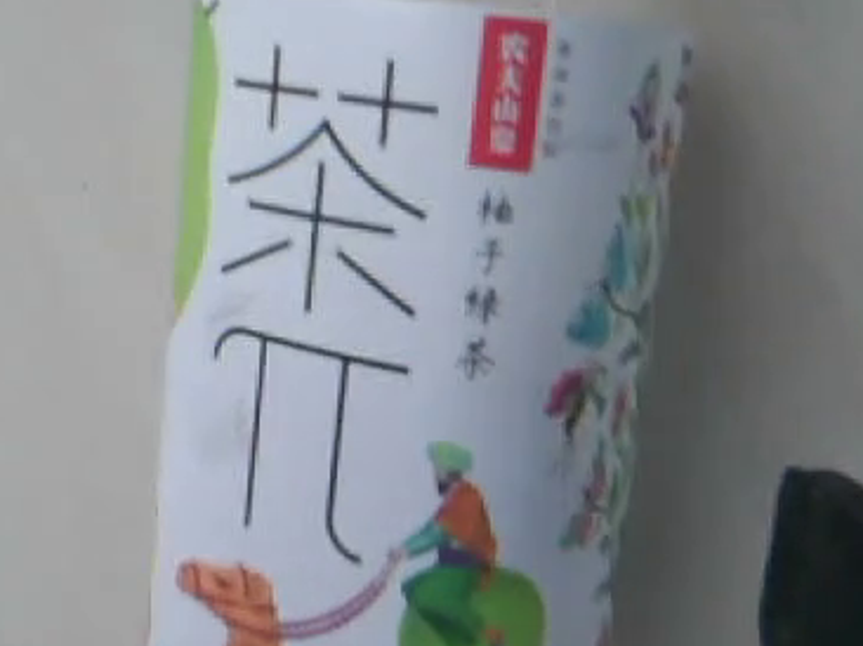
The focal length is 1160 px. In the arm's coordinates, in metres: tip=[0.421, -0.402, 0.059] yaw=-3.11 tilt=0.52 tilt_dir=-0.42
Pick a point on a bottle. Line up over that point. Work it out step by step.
Bottle: at (411, 434)
Spot straight below the gripper: (438, 495)
Offset right in the image ≈ -0.003 m
Offset up in the image ≈ 0.007 m
Image right, in the arm's axes = (cos(yaw), sin(yaw)) = (cos(-3.11), sin(-3.11)) = (-1.000, -0.032)
Image up, in the arm's axes = (-sin(yaw), cos(yaw)) = (0.032, -1.000)
Move = offset right × image right + offset up × image up = -0.003 × (-1.000, -0.032) + 0.007 × (0.032, -1.000) = (0.003, -0.007) m
New position = tip + move = (0.421, -0.402) + (0.003, -0.007) = (0.424, -0.409) m
Length of the move = √(0.003² + (-0.007)²) = 0.008 m
Lined up before the move (within 0.02 m)? 0.008 < 0.02, so yes
